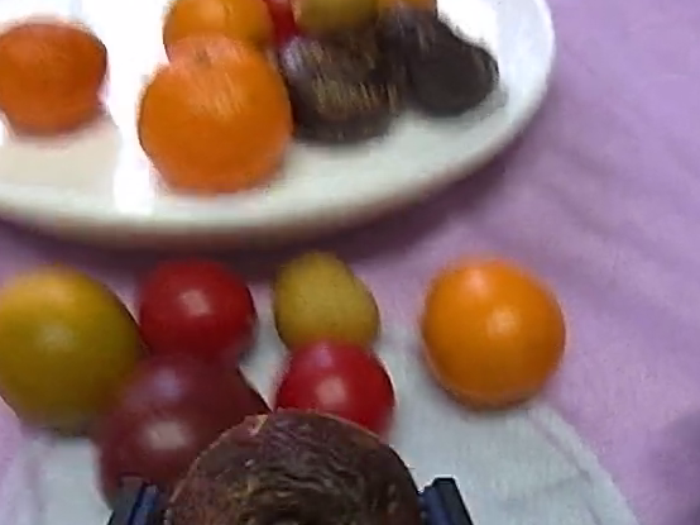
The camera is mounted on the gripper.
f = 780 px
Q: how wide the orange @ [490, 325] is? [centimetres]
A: 3.5
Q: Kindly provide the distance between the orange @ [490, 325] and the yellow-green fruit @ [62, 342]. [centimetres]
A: 9.9
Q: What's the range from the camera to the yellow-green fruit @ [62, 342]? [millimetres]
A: 173
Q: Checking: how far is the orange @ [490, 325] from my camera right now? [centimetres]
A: 17.8
